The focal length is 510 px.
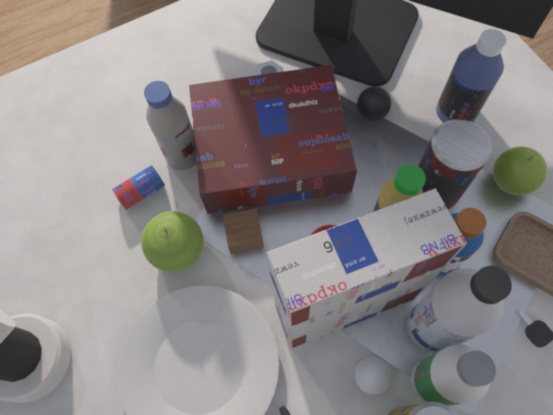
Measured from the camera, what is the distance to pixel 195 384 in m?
0.586

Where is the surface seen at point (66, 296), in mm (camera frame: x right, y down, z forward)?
(-263, 111, 637)

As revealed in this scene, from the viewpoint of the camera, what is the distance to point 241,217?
0.641m

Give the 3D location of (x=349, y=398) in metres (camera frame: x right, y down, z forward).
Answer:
(0.083, 0.217, 0.579)

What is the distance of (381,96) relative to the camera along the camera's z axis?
2.241 ft

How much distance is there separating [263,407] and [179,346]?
12.3 cm

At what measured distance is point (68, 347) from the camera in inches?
23.65

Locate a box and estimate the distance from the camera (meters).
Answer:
(361, 267), 0.421 meters

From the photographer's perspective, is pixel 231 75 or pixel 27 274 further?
pixel 231 75

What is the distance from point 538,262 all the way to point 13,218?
683mm

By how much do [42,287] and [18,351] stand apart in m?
0.129

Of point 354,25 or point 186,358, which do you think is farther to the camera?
point 354,25

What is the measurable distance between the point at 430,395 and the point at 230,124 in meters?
0.393

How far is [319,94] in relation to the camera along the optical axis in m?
0.668

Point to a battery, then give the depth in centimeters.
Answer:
(138, 187), 66.0 centimeters

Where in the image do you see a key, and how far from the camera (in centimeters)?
(536, 330), 59.7 centimeters

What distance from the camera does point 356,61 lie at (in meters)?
0.753

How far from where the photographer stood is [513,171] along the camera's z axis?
24.66 inches

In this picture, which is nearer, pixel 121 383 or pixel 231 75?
pixel 121 383

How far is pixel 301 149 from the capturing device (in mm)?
636

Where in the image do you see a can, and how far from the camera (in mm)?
(454, 159), 557 mm
